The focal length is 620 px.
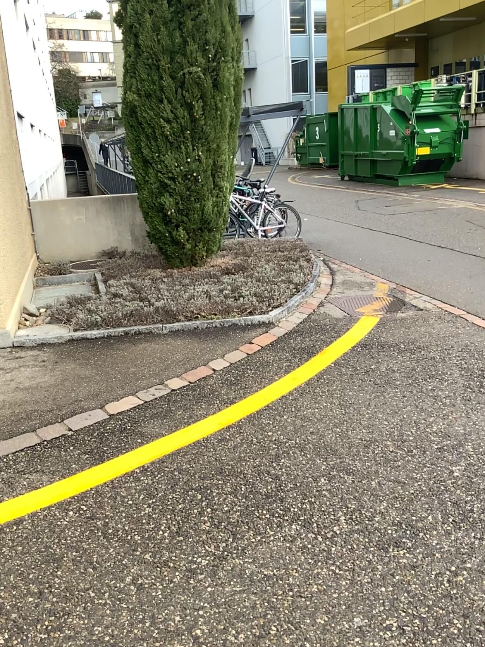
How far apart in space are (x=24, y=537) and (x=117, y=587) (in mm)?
512

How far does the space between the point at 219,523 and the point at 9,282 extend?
10.0ft

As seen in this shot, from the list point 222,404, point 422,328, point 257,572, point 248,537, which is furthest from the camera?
point 422,328

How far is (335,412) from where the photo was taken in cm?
359

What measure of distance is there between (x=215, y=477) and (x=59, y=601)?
3.19ft

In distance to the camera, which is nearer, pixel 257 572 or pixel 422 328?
pixel 257 572

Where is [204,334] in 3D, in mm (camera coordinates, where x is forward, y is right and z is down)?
(4915, -302, 88)

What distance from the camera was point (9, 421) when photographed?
356 cm

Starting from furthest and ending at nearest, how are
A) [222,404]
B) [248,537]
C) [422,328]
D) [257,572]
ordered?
1. [422,328]
2. [222,404]
3. [248,537]
4. [257,572]

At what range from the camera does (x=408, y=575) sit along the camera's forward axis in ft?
7.39

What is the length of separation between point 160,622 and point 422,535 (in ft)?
3.50

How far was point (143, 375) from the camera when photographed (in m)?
4.20

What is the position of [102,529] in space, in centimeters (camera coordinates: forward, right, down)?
(257, -58, 85)

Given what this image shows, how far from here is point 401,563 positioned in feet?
7.58

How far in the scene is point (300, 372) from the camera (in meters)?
4.18

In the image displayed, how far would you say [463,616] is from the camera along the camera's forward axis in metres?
2.07

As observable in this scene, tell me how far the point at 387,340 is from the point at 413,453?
5.64ft

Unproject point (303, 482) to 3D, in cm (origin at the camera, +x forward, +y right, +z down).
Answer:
(288, 28, 73)

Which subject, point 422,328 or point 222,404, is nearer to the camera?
point 222,404

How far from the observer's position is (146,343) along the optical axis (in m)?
4.78

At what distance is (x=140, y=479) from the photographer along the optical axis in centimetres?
296

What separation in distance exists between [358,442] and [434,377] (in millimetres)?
1070
